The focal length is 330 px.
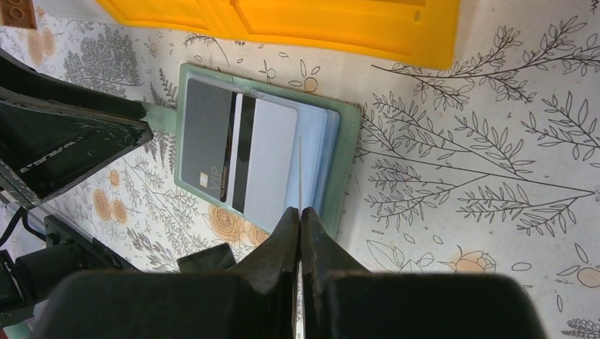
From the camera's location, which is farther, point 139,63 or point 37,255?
point 37,255

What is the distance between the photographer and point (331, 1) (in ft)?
0.457

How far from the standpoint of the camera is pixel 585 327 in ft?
0.490

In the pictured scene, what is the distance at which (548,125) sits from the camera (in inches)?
5.64

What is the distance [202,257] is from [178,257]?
38 mm

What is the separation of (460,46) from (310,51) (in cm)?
8.4

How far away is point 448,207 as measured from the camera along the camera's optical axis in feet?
0.569

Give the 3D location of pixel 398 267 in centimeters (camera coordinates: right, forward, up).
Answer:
(5.9, 19.6, -5.8)

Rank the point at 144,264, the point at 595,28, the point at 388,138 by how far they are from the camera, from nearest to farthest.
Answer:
the point at 595,28, the point at 388,138, the point at 144,264

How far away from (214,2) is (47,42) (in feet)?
1.160

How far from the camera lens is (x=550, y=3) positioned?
0.135m

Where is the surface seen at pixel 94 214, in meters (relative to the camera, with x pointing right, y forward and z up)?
(-0.258, 0.415, -0.056)

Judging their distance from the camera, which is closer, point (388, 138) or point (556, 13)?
point (556, 13)

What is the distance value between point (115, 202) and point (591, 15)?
420mm

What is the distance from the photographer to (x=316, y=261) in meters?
0.084

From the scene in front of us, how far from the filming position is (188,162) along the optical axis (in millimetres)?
277

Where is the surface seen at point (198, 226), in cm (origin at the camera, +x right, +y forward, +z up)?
(-9.1, 29.8, -5.1)

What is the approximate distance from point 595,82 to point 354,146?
110 millimetres

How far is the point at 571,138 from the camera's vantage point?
0.458ft

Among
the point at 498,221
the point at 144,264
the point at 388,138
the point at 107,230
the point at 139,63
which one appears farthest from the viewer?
the point at 107,230

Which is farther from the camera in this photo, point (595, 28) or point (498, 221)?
point (498, 221)

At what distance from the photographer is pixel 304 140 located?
0.204 metres

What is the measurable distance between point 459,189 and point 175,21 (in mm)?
196
